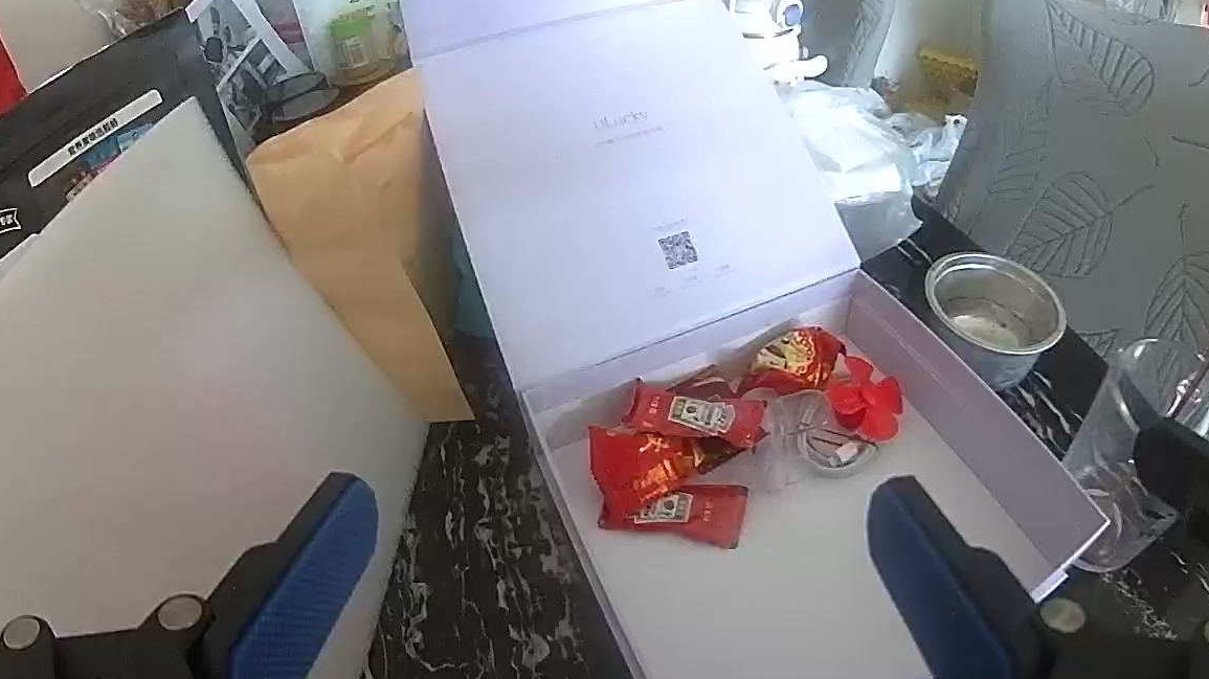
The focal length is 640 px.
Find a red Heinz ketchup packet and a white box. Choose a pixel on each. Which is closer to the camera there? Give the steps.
Red Heinz ketchup packet: pixel (655, 409), depth ≈ 34.3 cm
White box: pixel (603, 116), depth ≈ 38.8 cm
Comparison: 34.3 < 38.8
Closer to the camera: red Heinz ketchup packet
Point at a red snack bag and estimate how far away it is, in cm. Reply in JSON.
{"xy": [795, 361], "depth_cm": 36.4}
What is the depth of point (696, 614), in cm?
28.6
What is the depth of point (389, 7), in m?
0.623
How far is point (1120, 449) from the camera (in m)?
0.221
